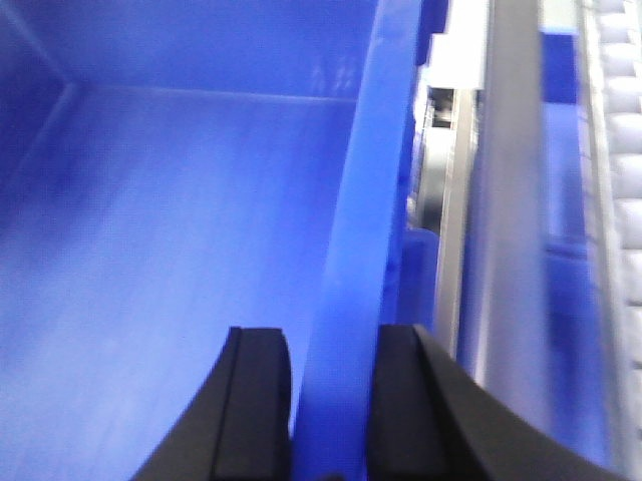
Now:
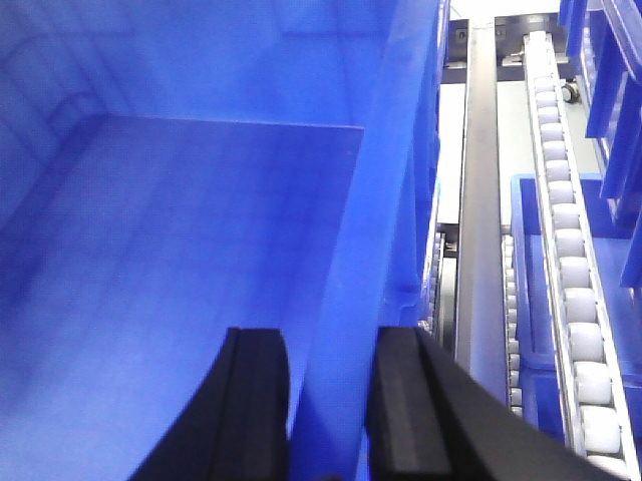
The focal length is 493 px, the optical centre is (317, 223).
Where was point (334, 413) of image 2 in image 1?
moved
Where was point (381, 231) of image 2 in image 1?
moved
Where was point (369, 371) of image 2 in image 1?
on the gripper
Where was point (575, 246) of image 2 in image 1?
[628, 100]
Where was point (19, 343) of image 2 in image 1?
out of view
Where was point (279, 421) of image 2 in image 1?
on the gripper
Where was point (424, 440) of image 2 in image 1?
on the gripper
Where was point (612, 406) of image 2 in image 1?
out of view
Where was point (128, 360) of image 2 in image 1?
out of view
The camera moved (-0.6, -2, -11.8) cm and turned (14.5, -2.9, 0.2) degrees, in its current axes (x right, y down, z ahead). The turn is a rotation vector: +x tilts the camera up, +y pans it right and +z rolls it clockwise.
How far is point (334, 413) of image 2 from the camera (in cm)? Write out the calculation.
In image 1: it moved, so can't triangulate
Depth ~ 10.7 cm
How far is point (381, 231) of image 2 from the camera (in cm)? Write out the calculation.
In image 1: it moved, so can't triangulate
Depth ~ 13.6 cm
